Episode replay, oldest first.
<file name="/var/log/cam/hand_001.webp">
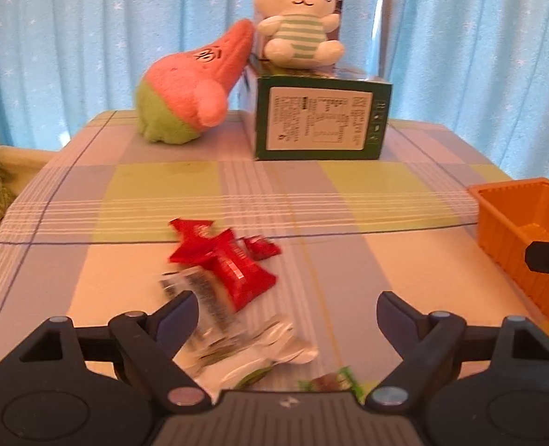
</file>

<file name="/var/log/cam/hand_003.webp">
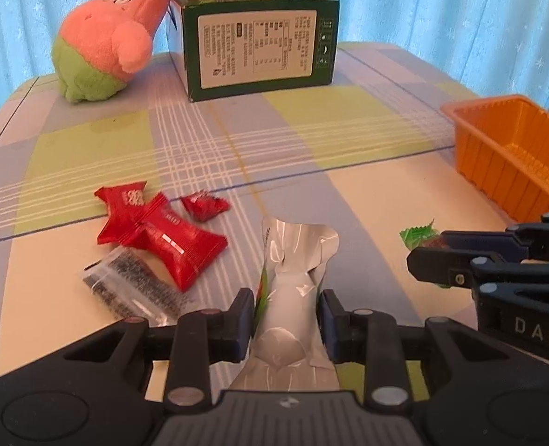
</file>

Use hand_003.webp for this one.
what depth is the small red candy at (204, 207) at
I'd say 0.258 meters.

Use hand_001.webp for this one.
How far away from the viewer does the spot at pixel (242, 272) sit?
The spot at pixel (242, 272) sits about 0.282 meters away.

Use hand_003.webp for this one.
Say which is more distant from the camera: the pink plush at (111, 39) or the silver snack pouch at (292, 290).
The pink plush, it's more distant.

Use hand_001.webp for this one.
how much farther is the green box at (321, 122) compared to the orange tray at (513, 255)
by 0.172 meters

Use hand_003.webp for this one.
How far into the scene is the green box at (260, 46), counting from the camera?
I'd say 0.387 meters.

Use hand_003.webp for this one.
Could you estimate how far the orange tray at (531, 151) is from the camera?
About 0.371 meters.

